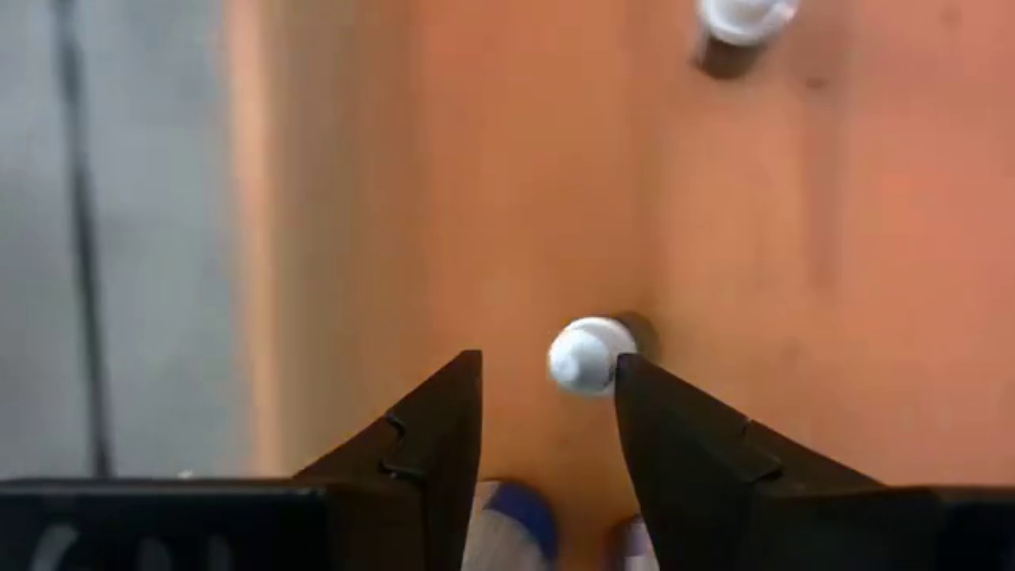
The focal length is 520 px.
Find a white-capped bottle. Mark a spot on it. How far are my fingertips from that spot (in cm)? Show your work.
Where the fingertips would meet: pixel (558, 379), depth ≈ 11.0 cm
White-capped bottle: pixel (590, 356), depth ≈ 12.2 cm
Forward = object depth - fingertip depth = 12.2 - 11.0 = 1.2 cm
Right of the fingertips ≈ 0.9 cm
Down from the fingertips ≈ -0.3 cm
Distance = √(forward² + right² + down²) = √(1.2² + 0.9² + (-0.3)²) = 1.5 cm
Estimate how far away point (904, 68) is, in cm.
12.2
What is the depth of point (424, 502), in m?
0.057
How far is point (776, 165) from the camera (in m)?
0.132
